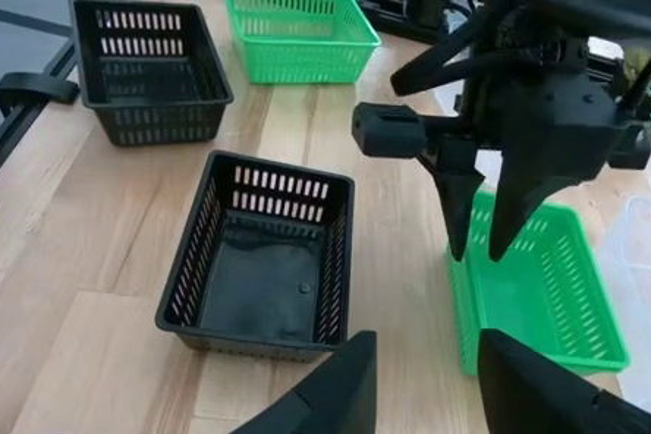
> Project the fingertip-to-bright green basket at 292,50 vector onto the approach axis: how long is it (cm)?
42.0 centimeters
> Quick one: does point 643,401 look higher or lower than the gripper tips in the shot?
Lower
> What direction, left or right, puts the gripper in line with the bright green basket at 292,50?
Left
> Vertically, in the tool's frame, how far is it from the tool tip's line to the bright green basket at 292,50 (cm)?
Up by 9.0 centimeters
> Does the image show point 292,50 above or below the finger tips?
Above
